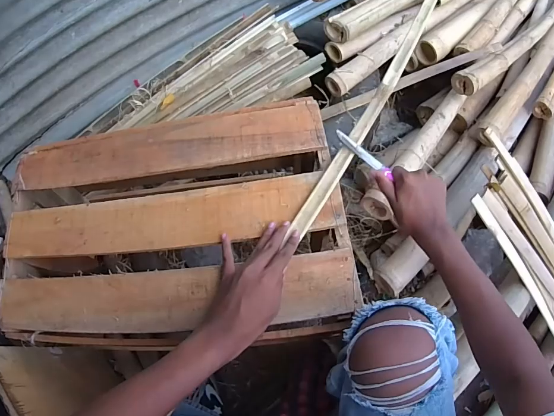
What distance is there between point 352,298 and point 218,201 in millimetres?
229

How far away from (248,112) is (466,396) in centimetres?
88.6

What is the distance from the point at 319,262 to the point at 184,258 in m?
0.49

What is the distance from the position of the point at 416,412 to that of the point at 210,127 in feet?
1.60

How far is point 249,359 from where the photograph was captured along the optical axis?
0.79m

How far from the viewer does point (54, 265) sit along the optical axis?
0.65 m

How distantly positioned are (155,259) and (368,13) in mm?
807

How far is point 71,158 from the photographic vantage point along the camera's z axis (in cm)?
57.1

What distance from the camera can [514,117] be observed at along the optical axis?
771 millimetres

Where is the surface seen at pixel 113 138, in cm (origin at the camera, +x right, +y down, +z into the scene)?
(-28.4, -11.6, 58.1)

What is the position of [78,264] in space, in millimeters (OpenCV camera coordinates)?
(-429, 132, 704)

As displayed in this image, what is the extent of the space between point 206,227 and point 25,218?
0.34 meters

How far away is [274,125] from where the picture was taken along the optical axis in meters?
0.56

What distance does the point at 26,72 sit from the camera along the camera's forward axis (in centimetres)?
73.5

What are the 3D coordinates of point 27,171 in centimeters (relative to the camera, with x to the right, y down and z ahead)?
(-47.1, -5.8, 57.1)

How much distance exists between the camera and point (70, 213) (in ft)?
1.73

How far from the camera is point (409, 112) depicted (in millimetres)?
1076

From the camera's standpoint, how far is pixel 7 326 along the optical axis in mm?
462
